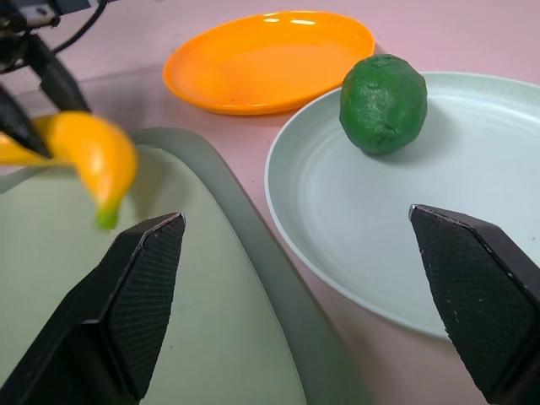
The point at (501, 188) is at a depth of 190mm.
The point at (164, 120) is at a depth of 296mm.
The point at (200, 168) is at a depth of 238mm.
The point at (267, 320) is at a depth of 155mm.
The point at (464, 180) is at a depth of 198mm.
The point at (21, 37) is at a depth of 216mm.
